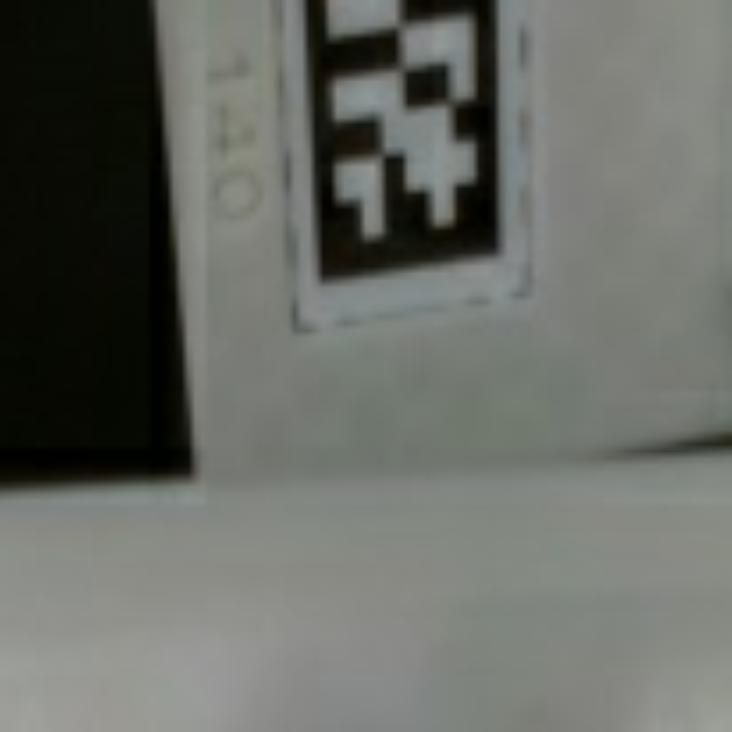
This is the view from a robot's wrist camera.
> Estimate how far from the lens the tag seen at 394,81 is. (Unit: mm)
118 mm
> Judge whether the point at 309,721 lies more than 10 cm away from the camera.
no
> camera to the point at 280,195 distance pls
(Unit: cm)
11.9 cm
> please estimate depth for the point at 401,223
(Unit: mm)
120 mm
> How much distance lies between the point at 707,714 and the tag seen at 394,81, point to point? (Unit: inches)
2.2 in
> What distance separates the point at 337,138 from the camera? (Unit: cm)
11.8 cm
